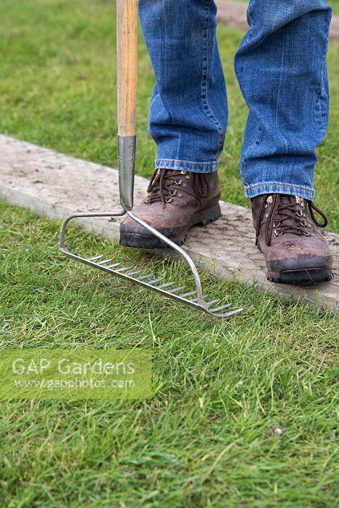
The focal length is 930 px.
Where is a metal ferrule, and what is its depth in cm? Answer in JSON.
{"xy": [126, 169], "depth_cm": 169.8}
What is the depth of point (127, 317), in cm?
168.0
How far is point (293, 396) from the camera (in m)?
1.488
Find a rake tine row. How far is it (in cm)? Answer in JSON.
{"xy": [161, 286], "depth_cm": 167.7}
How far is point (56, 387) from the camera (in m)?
1.507
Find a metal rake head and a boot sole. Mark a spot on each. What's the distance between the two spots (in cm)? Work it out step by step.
Metal rake head: pixel (150, 277), depth ≈ 181.1 cm
Boot sole: pixel (178, 240), depth ≈ 187.1 cm
Difference in the image plane ≈ 9.2 cm
Depth difference = 187.1 − 181.1 = 6.0 cm
Total distance = √(difference in the image plane² + depth difference²) = √(9.2² + 6.0²) = 11.0 cm
